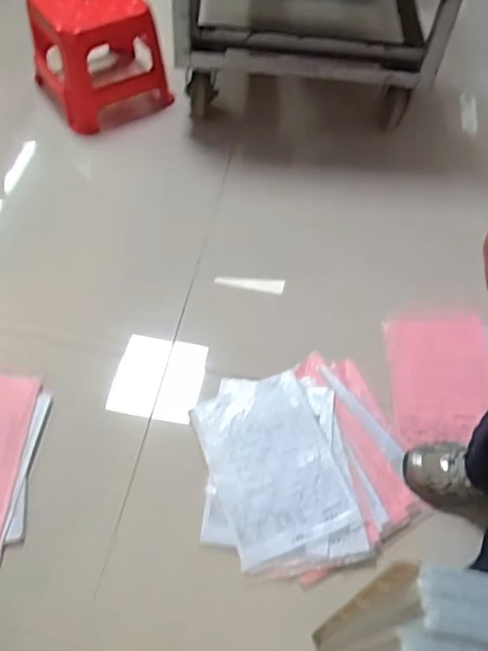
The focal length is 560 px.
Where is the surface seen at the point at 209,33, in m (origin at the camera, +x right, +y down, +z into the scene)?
(-0.079, -0.667, 1.283)

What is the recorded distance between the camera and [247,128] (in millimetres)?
1549

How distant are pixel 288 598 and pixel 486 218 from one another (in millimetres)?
1165

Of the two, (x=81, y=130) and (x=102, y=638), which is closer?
(x=102, y=638)

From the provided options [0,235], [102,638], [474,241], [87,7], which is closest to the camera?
[102,638]

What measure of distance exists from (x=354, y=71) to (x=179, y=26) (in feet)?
1.38

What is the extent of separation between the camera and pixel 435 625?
0.43 meters

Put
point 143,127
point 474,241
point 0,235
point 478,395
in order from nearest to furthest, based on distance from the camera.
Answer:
point 478,395
point 143,127
point 474,241
point 0,235

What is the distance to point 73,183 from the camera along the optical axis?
4.979 ft

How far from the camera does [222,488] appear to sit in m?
0.96

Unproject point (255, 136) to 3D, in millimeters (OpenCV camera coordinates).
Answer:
(33, -531, 1576)

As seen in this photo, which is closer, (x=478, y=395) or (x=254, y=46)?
(x=478, y=395)

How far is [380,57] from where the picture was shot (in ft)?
4.30

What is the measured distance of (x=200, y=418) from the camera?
3.431 feet

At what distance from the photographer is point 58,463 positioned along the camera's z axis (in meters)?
1.03

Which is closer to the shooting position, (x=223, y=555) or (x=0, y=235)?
(x=223, y=555)

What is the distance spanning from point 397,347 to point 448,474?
27.1cm

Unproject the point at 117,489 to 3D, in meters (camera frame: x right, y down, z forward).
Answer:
(-0.235, 0.304, 1.053)

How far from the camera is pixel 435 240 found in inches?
62.75

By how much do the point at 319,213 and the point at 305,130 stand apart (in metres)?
0.23

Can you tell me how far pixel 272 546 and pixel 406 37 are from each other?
4.145 feet

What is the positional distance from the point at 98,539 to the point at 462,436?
0.68 m

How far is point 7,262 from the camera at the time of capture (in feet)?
7.70
